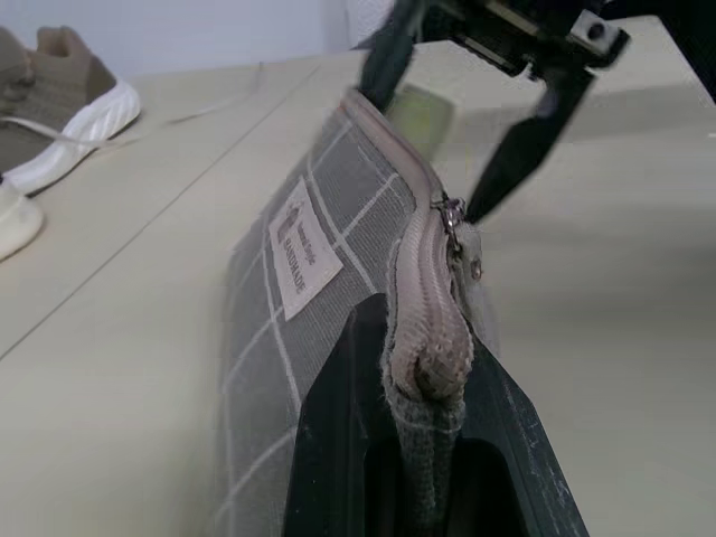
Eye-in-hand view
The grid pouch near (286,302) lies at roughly 5.7 in from the camera.
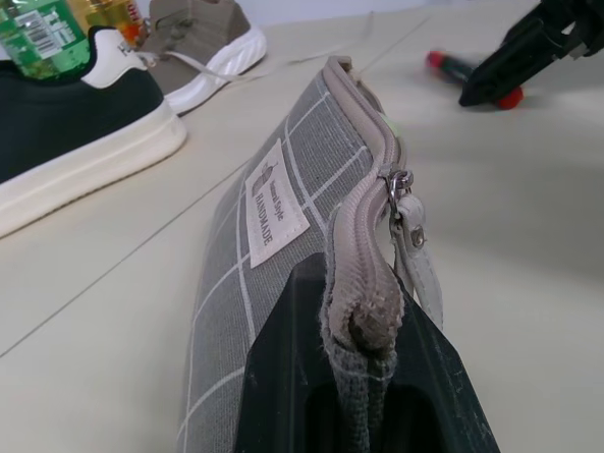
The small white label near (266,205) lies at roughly 5.9 in from the camera.
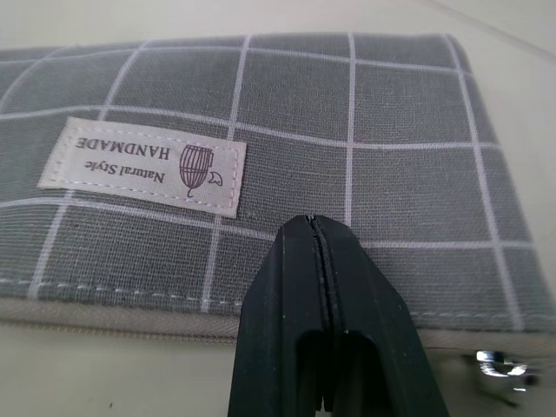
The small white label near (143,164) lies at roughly 4.0 in from the camera.
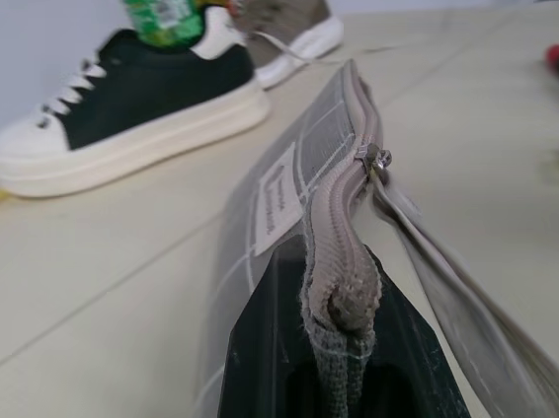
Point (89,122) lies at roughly 13.0 in from the camera.
